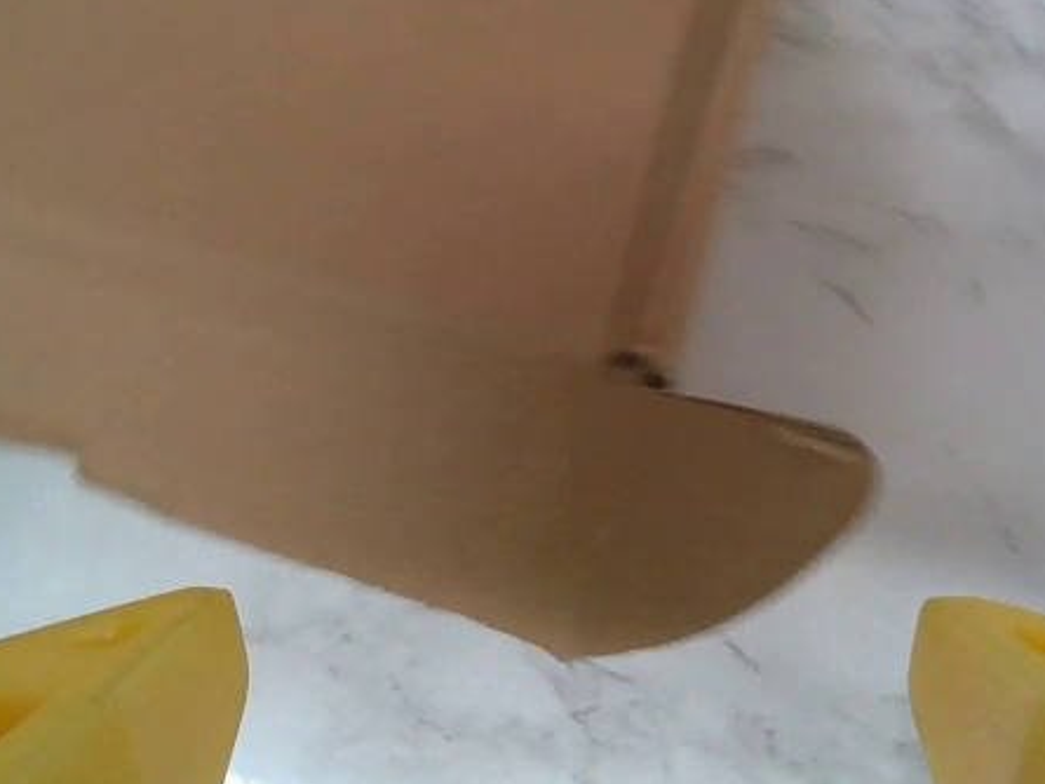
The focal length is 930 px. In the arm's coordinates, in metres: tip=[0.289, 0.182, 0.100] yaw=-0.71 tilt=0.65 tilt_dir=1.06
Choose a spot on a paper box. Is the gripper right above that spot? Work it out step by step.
Paper box: pixel (282, 59)
Spot straight below the gripper: (629, 584)
Offset right in the picture ≈ -0.075 m
Offset up in the picture ≈ 0.102 m
Picture right, in the arm's axes = (cos(yaw), sin(yaw)) = (cos(-0.71), sin(-0.71)) = (0.758, -0.652)
Picture up, in the arm's axes = (-sin(yaw), cos(yaw)) = (0.652, 0.758)
Move = offset right × picture right + offset up × picture up = -0.075 × (0.758, -0.652) + 0.102 × (0.652, 0.758) = (0.010, 0.126) m
New position = tip + move = (0.289, 0.182) + (0.010, 0.126) = (0.299, 0.308) m
Length of the move = √(0.010² + 0.126²) = 0.126 m
Lined up (within 0.02 m)? 0.126 ≥ 0.02, so no
